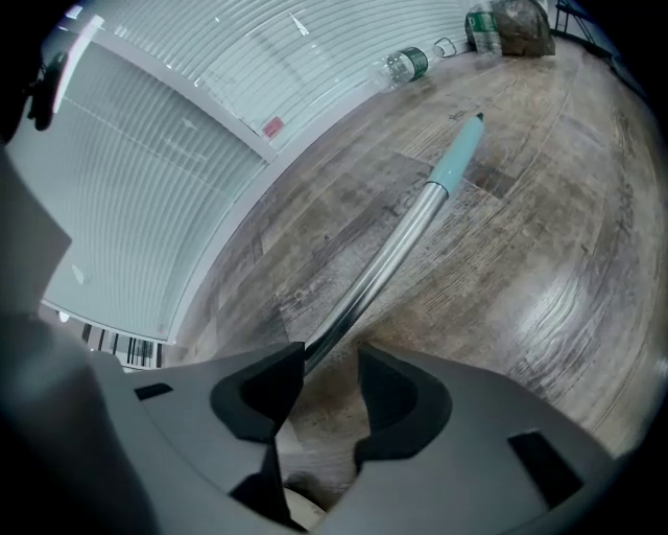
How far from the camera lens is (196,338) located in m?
0.366

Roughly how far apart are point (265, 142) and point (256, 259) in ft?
0.960

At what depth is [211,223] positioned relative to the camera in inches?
16.00

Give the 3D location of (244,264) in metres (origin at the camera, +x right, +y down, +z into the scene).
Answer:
(-0.189, 0.001, 0.315)

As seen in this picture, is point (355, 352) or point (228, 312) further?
point (228, 312)

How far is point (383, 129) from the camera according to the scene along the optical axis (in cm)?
22.4

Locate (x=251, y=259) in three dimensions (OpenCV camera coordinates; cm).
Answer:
(-16.8, -1.0, 30.4)

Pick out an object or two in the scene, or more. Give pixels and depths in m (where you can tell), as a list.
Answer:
- teal grip [456, 162]
- plastic bottle [406, 63]
- handle [402, 245]: 0.079 m

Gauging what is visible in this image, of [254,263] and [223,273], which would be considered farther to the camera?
[223,273]

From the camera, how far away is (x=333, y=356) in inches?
5.72

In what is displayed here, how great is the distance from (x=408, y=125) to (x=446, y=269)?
24.5 cm

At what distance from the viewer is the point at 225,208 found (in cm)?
40.3

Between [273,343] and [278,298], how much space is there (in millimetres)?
63

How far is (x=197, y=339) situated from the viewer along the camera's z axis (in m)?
0.361

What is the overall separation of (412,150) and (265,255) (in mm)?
289

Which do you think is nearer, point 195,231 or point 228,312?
point 228,312

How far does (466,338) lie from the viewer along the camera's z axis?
3.64 inches

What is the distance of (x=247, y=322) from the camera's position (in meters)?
0.241
